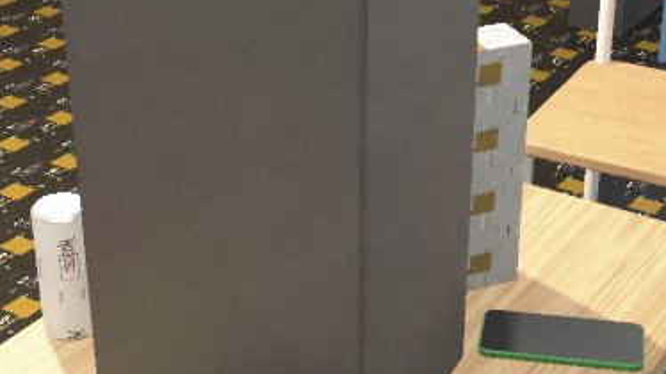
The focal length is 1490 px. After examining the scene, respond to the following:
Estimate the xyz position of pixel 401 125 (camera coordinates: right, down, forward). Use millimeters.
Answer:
(51, -46, 1102)

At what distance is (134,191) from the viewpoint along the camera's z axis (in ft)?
3.769

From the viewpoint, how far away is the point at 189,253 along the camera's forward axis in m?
1.152

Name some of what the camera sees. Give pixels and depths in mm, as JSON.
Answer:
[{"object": "phone", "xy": [563, 341], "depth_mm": 1387}]

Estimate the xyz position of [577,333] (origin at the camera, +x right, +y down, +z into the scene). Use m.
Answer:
(0.231, 0.139, 1.398)

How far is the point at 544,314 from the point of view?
4.685ft

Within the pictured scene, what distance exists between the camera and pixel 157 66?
3.568 feet

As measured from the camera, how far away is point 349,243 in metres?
1.083

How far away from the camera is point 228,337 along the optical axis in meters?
1.173

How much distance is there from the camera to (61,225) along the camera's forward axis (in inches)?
52.89

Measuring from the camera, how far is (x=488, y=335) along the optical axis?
4.579 ft
